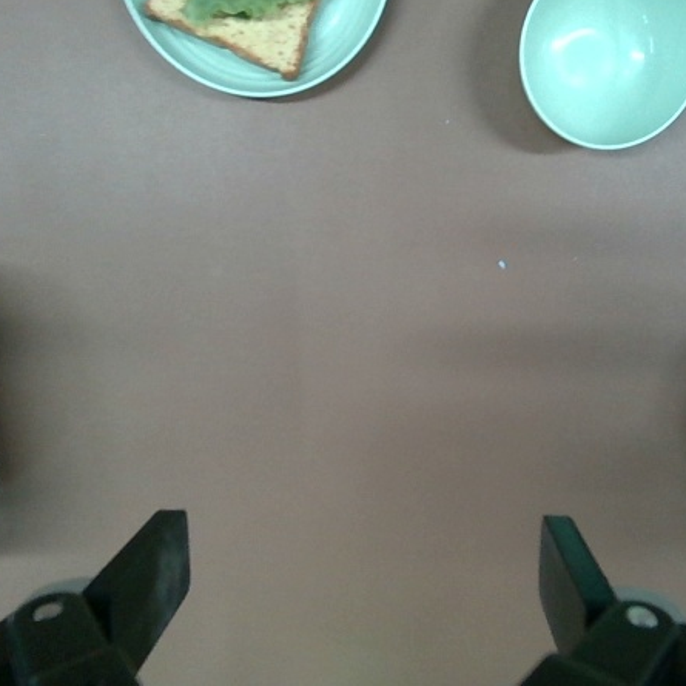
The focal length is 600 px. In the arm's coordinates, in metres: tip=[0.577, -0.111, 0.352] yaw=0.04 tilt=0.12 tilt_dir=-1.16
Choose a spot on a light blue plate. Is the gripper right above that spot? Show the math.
Light blue plate: pixel (355, 0)
Going straight down, the gripper lands at: (371, 311)
Offset right in the picture: about -0.004 m
Offset up in the picture: about 0.242 m
Picture right, in the arm's axes = (cos(yaw), sin(yaw)) = (cos(0.04), sin(0.04)) = (0.999, 0.040)
Picture up, in the arm's axes = (-sin(yaw), cos(yaw)) = (-0.040, 0.999)
Move = offset right * picture right + offset up * picture up = -0.004 * (0.999, 0.040) + 0.242 * (-0.040, 0.999) = (-0.014, 0.242) m
New position = tip + move = (0.577, -0.111) + (-0.014, 0.242) = (0.563, 0.131) m
Distance to move = sqrt((-0.014)^2 + 0.242^2) = 0.242 m
Lined up (within 0.02 m)? 0.242 >= 0.02, so no
